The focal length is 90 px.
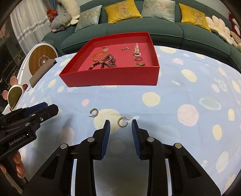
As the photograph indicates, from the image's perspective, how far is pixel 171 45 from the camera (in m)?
0.678

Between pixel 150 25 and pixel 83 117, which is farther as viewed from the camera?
pixel 150 25

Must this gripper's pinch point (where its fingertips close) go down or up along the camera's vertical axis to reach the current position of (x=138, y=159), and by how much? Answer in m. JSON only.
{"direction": "down", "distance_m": 0.054}

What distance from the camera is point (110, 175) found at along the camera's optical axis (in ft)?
0.340

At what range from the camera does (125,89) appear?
19.2 cm

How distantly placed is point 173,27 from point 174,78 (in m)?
0.746

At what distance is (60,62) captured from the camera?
38.8 centimetres

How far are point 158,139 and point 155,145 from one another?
0.067 metres

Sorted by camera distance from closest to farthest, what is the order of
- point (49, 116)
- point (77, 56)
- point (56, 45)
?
point (49, 116), point (77, 56), point (56, 45)

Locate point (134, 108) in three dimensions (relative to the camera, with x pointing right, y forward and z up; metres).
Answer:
(0.025, 0.163, -0.020)

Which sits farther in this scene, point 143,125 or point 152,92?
point 152,92

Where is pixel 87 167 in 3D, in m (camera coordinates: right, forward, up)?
(-0.022, 0.046, -0.046)

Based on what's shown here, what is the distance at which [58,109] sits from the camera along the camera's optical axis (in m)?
0.127

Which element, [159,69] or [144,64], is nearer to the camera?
[159,69]

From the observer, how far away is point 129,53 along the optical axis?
0.279m

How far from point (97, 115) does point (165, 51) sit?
0.286m

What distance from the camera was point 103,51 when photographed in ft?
1.005

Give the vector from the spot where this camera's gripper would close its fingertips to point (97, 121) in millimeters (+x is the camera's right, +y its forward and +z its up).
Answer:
(-43, 33, -7)

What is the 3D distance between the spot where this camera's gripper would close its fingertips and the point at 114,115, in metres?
0.037

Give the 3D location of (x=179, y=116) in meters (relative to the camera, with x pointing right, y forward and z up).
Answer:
(0.104, 0.137, -0.032)

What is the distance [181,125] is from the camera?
127mm

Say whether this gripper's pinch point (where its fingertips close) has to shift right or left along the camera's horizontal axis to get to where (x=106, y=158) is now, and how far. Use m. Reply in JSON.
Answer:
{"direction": "left", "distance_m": 0.023}

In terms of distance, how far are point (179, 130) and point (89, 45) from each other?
39.9cm

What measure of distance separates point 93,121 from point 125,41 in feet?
1.054

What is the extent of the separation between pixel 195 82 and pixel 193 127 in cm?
11.6

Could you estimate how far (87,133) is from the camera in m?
0.152

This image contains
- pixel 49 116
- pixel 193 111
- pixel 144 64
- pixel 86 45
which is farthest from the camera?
pixel 86 45
